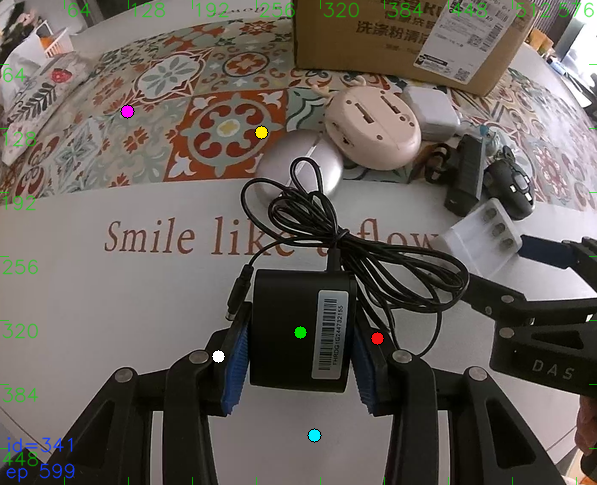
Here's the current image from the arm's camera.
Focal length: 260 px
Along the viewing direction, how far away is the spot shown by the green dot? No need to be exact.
0.10m
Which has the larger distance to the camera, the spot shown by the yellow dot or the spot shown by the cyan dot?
the spot shown by the yellow dot
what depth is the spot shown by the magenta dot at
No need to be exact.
0.21m
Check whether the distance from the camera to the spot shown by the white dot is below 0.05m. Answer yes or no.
no
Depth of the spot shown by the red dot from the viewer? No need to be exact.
0.09m
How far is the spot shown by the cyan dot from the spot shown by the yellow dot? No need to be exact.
0.22m
